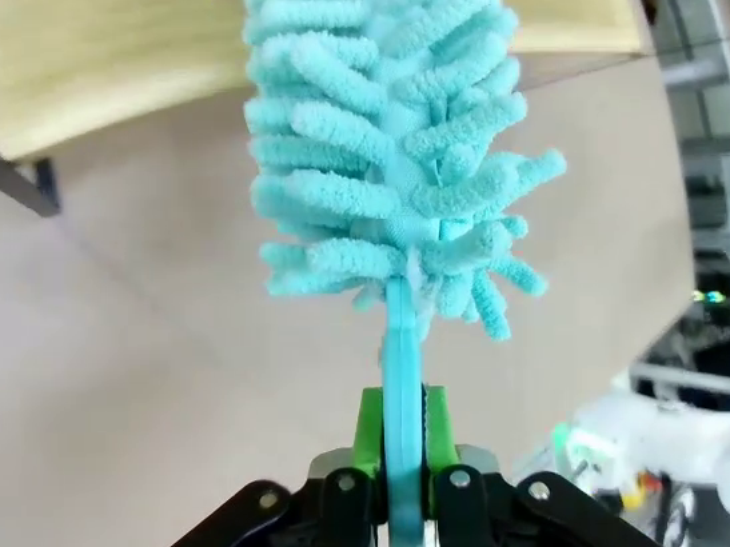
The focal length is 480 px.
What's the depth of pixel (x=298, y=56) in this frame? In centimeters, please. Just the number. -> 10.7
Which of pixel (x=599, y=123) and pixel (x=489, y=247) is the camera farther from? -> pixel (x=599, y=123)
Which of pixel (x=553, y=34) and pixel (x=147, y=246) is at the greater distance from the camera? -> pixel (x=147, y=246)
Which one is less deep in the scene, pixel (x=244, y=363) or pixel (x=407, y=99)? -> pixel (x=407, y=99)
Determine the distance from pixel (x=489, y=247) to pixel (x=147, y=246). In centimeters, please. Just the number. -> 25.5
